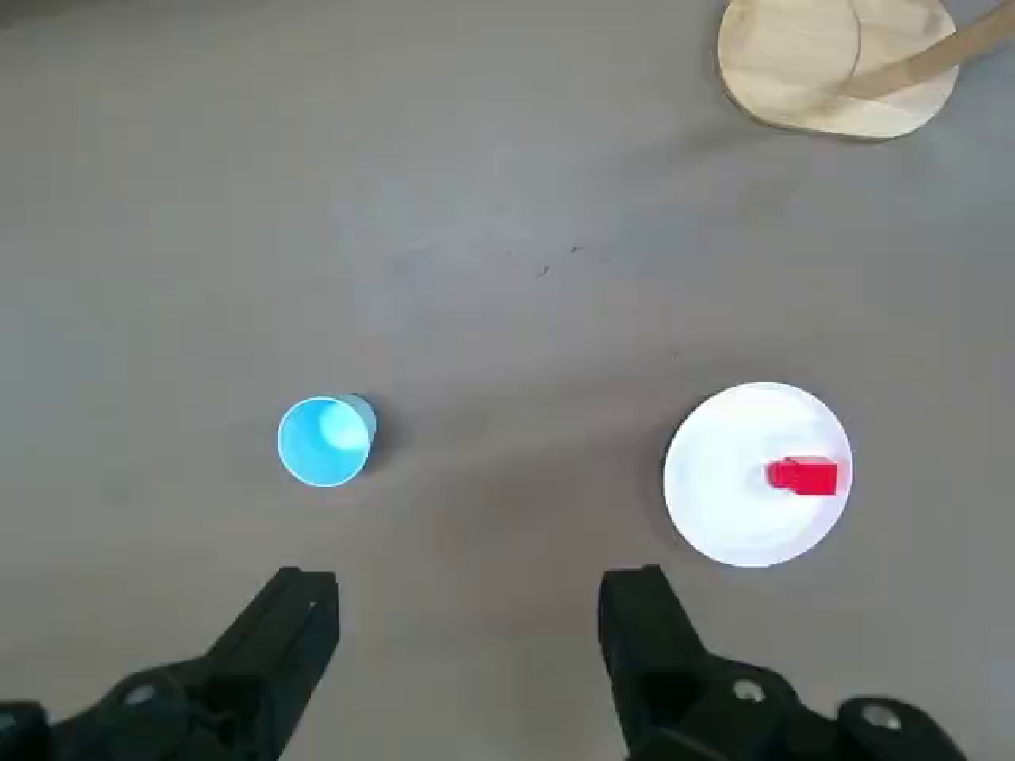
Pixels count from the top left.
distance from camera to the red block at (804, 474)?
57.4 cm.
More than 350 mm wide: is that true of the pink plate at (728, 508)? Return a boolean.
False
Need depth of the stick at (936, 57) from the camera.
Roughly 52.1 cm.
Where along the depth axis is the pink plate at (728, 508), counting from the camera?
Depth: 59.9 cm.
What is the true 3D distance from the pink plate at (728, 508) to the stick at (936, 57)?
They're about 43.5 cm apart.
